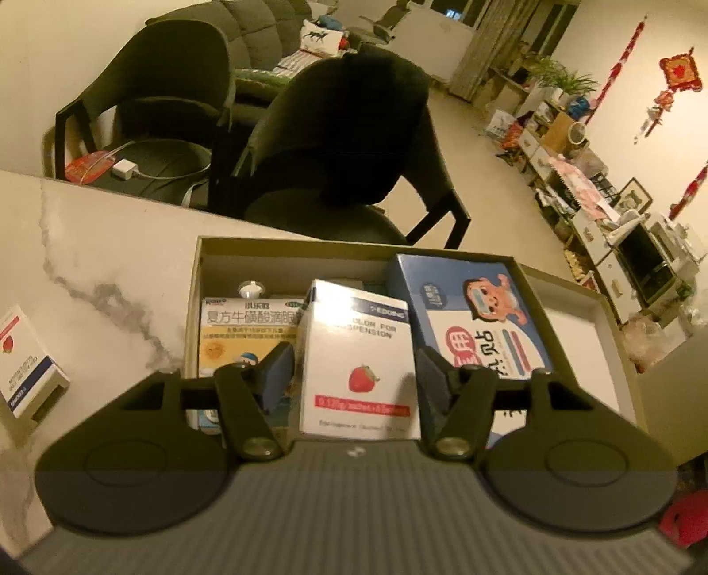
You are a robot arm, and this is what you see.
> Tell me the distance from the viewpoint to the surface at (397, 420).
14.3 cm or so.
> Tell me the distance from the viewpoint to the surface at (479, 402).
7.6 cm or so.
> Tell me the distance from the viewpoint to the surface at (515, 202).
240.2 cm or so.
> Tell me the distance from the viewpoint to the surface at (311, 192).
88.4 cm or so.
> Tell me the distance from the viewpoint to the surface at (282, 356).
11.8 cm or so.
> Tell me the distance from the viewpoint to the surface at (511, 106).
339.6 cm or so.
